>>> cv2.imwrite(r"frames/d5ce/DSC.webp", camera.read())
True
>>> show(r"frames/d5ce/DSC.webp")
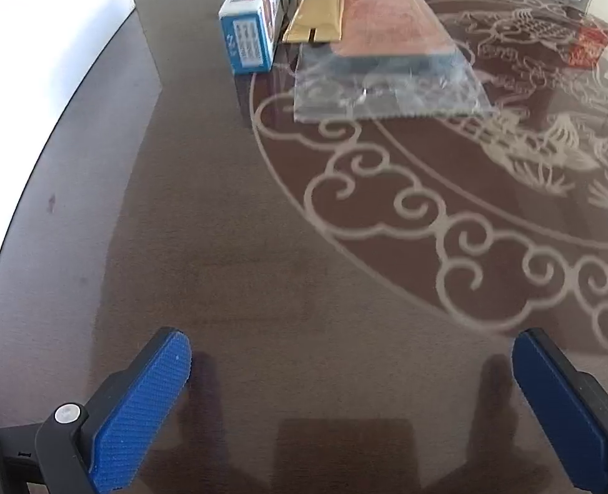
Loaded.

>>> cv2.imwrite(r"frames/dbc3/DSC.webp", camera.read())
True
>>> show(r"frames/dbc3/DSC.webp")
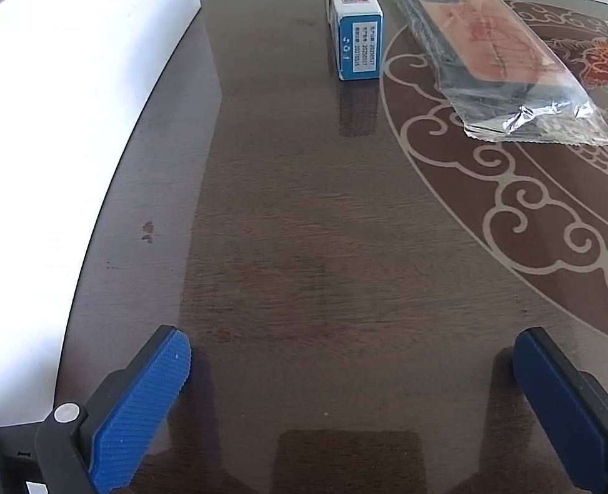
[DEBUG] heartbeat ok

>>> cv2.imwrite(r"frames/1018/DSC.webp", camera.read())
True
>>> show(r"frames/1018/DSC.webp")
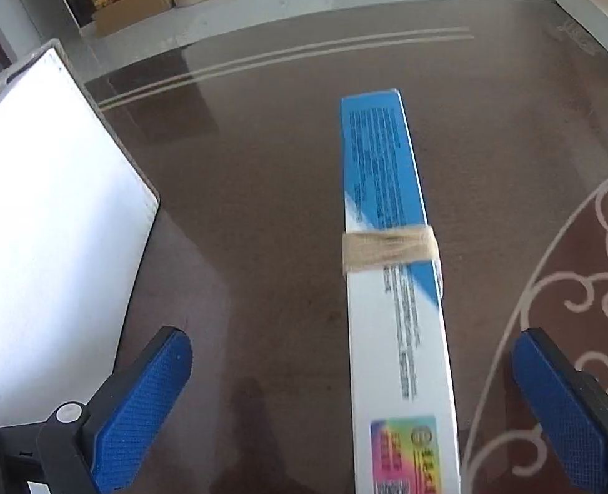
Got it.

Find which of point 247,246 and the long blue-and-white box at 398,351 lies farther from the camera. point 247,246
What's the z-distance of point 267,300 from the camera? 14.9 centimetres
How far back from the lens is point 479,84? 18.7 centimetres
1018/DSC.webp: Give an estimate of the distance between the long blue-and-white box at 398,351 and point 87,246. 12.5 centimetres
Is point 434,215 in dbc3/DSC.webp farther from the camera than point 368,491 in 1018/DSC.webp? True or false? true
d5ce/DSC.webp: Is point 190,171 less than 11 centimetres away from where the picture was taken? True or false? false
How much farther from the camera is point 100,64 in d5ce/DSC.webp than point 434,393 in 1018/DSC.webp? 15.9 centimetres
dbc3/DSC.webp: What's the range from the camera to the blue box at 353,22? 15.9 centimetres
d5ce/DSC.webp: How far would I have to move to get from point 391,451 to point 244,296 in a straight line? 7.2 centimetres
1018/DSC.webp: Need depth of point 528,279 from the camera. 12.4 centimetres
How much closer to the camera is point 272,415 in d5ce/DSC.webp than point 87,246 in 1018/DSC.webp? 2.6 centimetres
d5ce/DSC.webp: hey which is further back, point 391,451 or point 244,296 point 244,296
